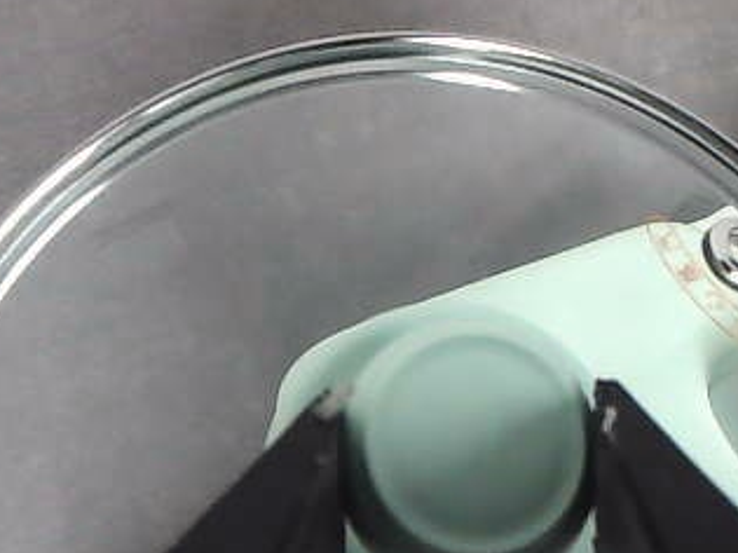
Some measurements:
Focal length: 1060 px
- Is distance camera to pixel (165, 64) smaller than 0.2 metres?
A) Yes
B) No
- B
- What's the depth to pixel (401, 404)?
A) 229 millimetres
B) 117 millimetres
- B
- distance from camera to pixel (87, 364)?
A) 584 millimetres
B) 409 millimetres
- B
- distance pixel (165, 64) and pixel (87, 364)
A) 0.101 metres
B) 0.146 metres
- B
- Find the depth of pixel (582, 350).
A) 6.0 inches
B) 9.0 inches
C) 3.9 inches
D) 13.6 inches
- D
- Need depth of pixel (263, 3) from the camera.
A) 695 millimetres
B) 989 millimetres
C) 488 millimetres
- C
